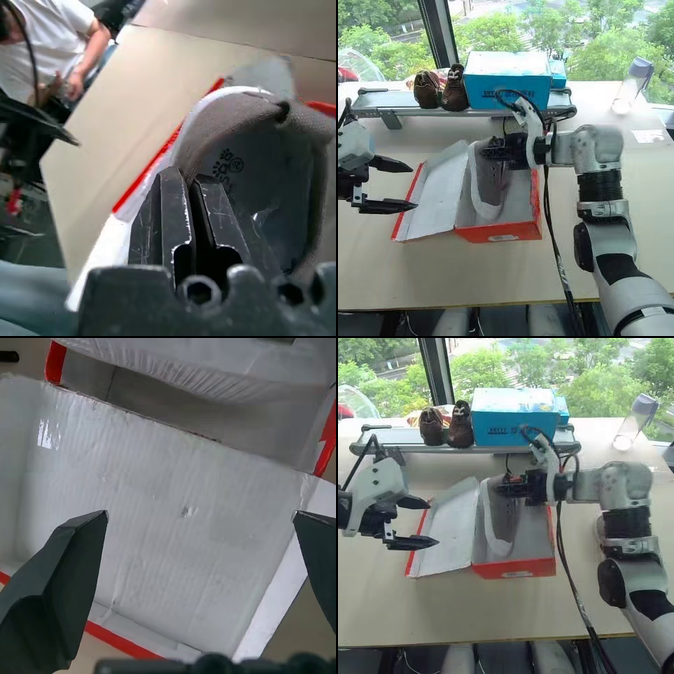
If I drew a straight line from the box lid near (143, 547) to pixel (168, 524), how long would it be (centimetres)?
2.6 cm
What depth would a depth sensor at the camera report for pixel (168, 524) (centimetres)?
17.8 cm
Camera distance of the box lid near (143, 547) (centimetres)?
18.9 cm
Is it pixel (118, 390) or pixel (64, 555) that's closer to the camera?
pixel (64, 555)
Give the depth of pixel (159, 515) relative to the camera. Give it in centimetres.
17.8 cm
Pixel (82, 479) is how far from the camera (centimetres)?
18.7 cm
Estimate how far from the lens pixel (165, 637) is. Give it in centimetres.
20.8 cm
